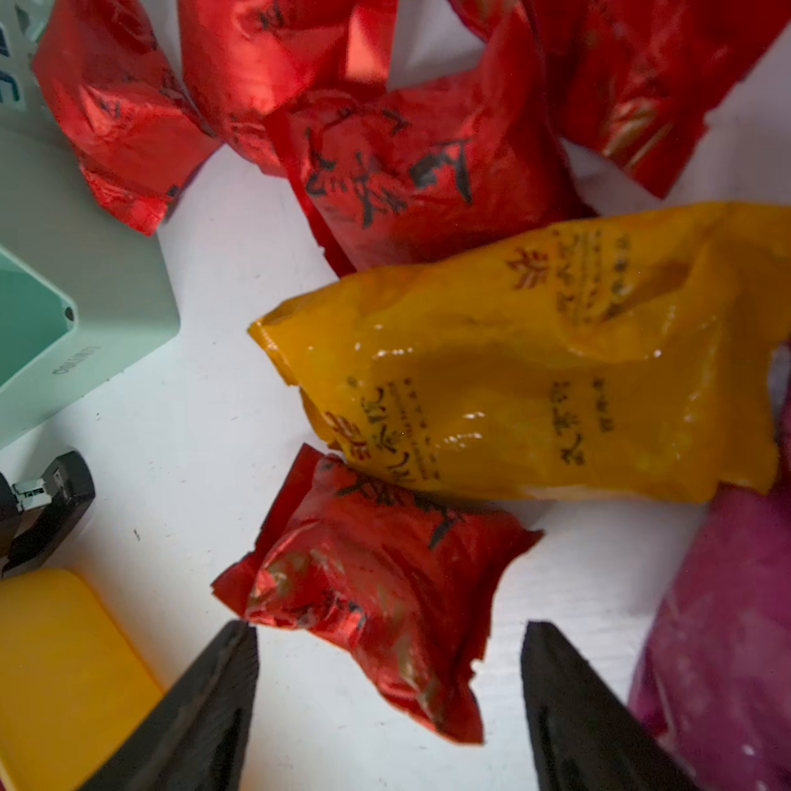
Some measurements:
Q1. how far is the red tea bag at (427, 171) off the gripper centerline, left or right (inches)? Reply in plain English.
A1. Maybe 0.4in to the right.

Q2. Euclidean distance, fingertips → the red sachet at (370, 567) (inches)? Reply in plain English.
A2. It's 0.7in.

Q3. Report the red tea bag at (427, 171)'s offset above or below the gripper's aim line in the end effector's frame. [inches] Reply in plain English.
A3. Target offset 3.4in up.

